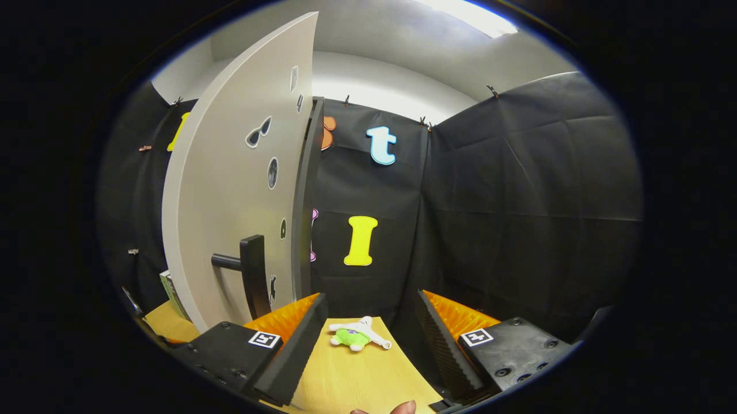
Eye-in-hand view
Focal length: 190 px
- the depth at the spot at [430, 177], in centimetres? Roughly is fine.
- about 110 cm
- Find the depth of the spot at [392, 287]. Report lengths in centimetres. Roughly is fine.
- about 118 cm
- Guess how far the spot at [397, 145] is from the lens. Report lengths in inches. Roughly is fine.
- about 43 in
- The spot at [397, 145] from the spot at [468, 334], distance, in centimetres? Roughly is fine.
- about 118 cm
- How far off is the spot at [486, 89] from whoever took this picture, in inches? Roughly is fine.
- about 44 in
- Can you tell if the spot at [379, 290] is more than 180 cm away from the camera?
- no
